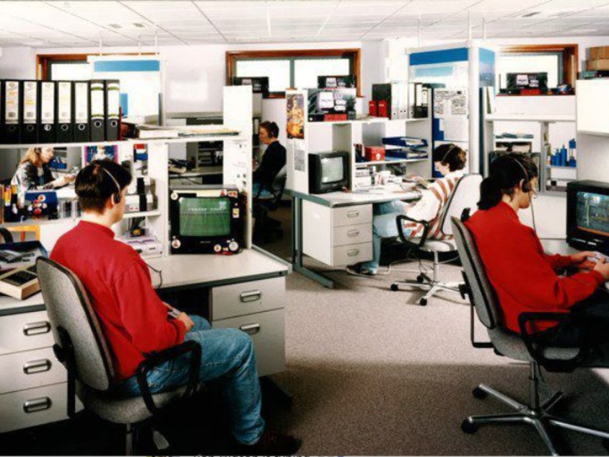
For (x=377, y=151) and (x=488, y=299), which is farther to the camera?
(x=377, y=151)

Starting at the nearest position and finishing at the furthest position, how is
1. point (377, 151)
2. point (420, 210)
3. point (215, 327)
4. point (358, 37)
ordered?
1. point (215, 327)
2. point (420, 210)
3. point (377, 151)
4. point (358, 37)

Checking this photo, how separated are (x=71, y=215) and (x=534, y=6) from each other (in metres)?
5.66

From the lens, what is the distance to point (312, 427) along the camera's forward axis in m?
2.84

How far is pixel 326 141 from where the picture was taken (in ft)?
33.0

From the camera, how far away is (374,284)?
5.14 metres

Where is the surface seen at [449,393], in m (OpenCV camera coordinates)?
(0.70, 0.79, 3.16)

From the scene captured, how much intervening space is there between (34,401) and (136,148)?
1.89m

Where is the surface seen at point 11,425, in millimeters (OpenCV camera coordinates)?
(-1129, 758, 2539)

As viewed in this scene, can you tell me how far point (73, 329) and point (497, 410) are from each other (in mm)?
1890

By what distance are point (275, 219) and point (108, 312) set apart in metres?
6.16

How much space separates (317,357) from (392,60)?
6.70 meters

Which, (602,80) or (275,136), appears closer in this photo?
(602,80)

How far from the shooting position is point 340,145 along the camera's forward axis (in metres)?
5.48

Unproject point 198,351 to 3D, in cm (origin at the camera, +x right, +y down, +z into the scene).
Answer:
(-36, 42, 222)

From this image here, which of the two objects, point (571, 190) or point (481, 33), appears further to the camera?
point (481, 33)

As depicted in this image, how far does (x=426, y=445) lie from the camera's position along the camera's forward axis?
8.74ft

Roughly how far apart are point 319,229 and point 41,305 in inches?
110

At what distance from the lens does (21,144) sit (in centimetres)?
290

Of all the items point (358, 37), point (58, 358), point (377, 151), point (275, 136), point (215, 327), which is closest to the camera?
point (58, 358)

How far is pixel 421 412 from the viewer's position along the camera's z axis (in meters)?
2.95

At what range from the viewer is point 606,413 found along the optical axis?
293 cm

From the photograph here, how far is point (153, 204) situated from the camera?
10.8 feet
